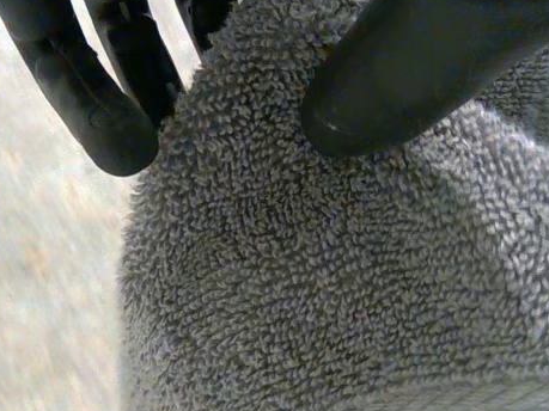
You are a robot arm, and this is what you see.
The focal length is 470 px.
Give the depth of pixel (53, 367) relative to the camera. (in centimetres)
61.9cm
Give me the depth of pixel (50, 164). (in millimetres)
625mm
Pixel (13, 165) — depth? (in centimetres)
60.8cm
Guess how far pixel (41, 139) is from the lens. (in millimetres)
621mm
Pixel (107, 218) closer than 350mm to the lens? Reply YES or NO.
NO
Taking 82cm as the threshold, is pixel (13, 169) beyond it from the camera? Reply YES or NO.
NO
